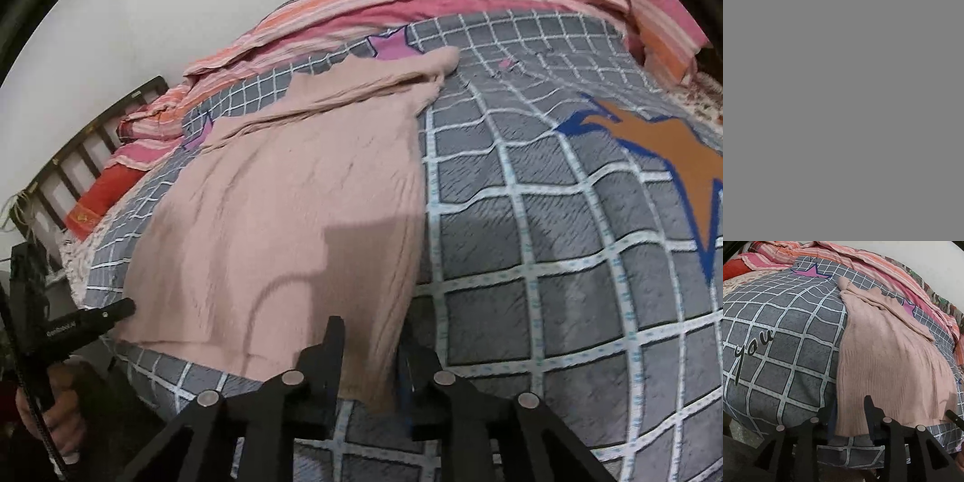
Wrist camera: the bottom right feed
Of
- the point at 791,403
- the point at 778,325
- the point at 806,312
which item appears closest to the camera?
the point at 791,403

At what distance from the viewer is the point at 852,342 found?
14.3cm

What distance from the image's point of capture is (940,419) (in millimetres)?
145

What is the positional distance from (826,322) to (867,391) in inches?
4.08

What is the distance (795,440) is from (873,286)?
54.6 cm

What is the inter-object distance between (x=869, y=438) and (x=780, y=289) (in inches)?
11.27

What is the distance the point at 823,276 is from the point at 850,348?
16.56 inches

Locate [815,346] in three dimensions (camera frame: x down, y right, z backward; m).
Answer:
(-0.018, -0.032, -0.129)

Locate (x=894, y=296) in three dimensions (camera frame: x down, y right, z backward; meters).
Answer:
(-0.310, 0.231, -0.429)

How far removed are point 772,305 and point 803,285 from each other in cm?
12.2

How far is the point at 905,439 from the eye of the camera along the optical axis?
5.6 centimetres

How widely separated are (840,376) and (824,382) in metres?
0.02

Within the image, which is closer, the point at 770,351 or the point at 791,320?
the point at 770,351

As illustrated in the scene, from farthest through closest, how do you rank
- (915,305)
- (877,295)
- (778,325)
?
(915,305)
(877,295)
(778,325)

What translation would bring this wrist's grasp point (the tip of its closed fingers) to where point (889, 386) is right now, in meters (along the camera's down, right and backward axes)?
(-0.013, 0.048, -0.003)

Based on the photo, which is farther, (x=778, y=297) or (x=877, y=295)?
(x=877, y=295)

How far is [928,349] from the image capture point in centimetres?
21.9

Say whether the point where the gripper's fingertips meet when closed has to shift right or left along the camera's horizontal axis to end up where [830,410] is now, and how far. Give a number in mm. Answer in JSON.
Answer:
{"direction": "left", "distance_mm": 19}

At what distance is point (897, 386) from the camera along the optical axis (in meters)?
0.14

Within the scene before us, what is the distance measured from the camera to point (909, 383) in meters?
0.14

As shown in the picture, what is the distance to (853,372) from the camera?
126 millimetres

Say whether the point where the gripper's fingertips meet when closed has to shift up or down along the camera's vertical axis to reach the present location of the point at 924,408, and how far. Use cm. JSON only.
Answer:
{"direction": "down", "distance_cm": 3.2}

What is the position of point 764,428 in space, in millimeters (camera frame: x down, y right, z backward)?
(62, -79, -77)

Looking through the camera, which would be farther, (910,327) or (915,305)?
(915,305)

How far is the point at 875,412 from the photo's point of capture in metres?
0.08

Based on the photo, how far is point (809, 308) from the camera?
0.15 metres

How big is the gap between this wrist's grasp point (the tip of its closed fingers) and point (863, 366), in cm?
4.1
